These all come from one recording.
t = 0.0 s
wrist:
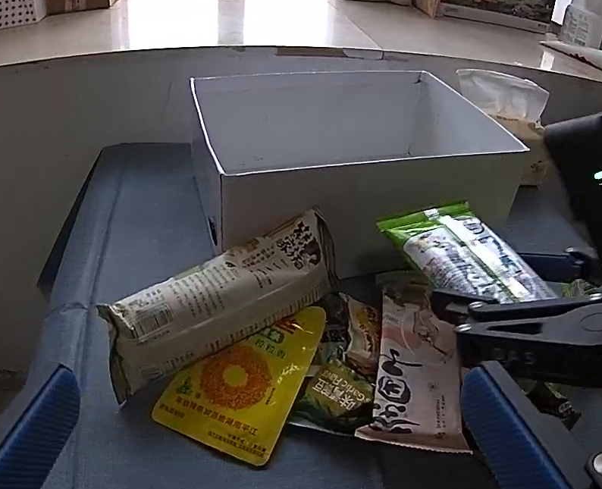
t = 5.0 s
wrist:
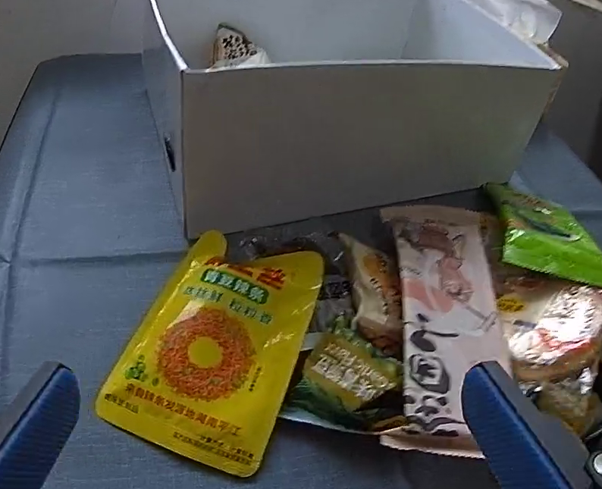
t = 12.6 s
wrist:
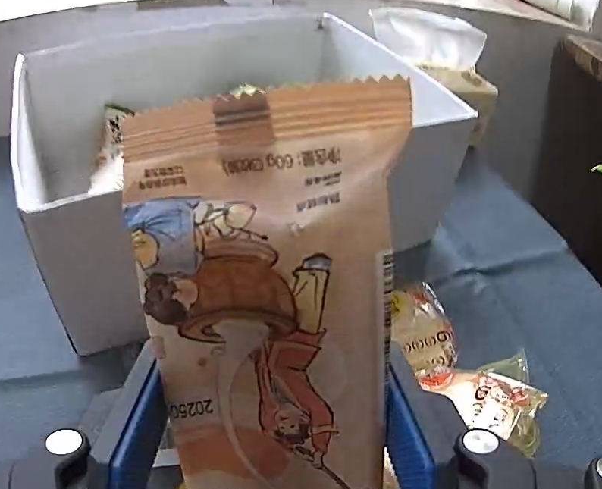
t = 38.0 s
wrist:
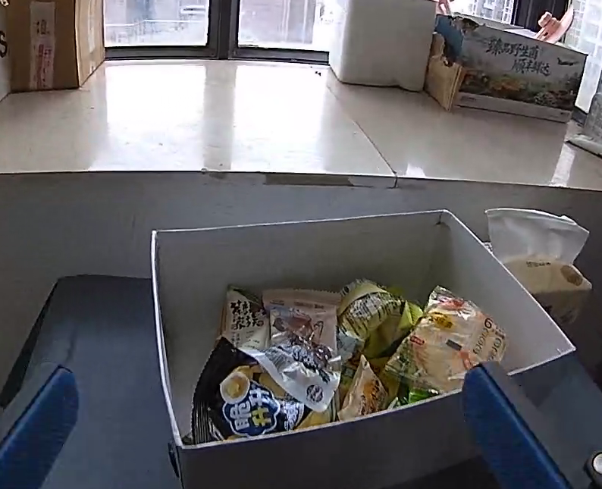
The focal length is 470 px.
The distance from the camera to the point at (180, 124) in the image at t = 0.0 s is 591 mm.
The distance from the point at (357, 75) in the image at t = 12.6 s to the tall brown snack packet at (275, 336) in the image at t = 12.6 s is 355 mm.
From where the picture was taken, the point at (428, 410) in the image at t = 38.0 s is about 265 mm away.
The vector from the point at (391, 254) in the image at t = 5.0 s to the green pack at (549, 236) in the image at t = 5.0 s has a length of 107 mm.
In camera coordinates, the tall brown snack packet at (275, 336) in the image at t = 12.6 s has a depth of 100 mm.
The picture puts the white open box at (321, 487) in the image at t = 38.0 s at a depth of 286 mm.
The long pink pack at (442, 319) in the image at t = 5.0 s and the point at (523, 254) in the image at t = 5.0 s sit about 66 mm from each other.
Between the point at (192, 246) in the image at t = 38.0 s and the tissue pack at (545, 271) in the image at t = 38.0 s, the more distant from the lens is the tissue pack at (545, 271) in the image at t = 38.0 s.
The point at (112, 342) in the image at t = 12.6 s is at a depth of 268 mm.
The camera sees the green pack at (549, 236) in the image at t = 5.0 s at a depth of 264 mm.
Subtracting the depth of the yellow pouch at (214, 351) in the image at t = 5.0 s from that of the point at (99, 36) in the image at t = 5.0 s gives 217 mm.
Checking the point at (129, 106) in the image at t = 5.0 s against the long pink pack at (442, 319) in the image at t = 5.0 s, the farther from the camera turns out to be the point at (129, 106) in the image at t = 5.0 s.
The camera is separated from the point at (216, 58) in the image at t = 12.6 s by 390 mm.
